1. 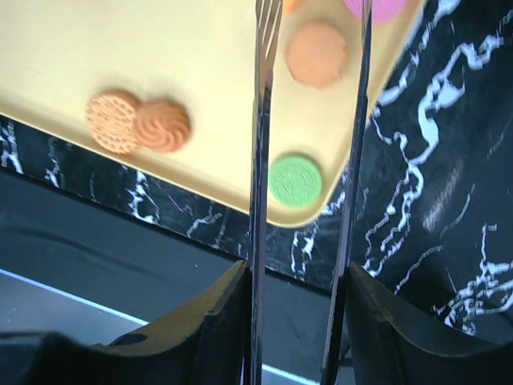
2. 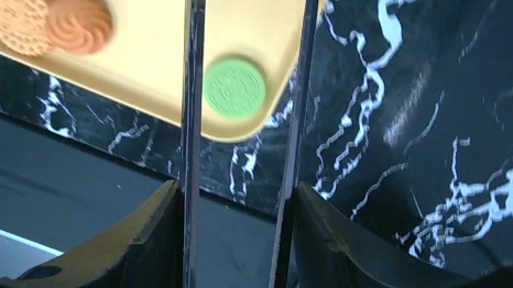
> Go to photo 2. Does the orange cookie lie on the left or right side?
left
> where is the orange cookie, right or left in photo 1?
left
